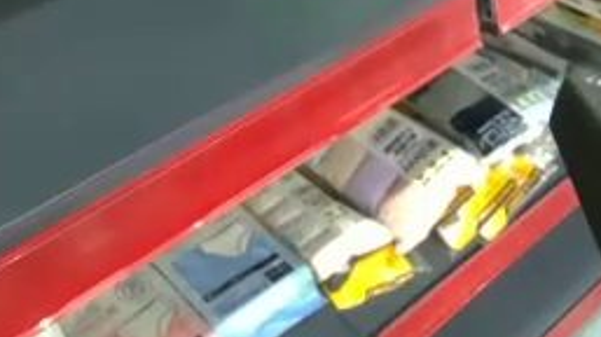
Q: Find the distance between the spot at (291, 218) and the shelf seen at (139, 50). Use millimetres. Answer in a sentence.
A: The distance separating the spot at (291, 218) and the shelf seen at (139, 50) is roughly 453 mm.
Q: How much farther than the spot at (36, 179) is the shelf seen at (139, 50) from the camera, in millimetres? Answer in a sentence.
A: Compared with the spot at (36, 179), the shelf seen at (139, 50) is farther from the lens by 72 mm.
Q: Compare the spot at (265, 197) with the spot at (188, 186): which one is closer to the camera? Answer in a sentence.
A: Between the spot at (265, 197) and the spot at (188, 186), the one more in the foreground is the spot at (188, 186).
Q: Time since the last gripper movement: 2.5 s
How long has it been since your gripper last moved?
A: It has been 2.5 seconds since my gripper last moved.
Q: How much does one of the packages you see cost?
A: Can't tell from the photo.
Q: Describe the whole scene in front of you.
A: Dark grey shelves with bright red edges run diagonally across a slightly blurry view. On one of them lies a row of soft-looking packages in white, blue, pink and black, some with shiny yellow parts. A dark object sticks into view at the right edge.
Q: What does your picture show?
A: It shows a row of plastic-wrapped packages lying on a dark shelf with red edging.
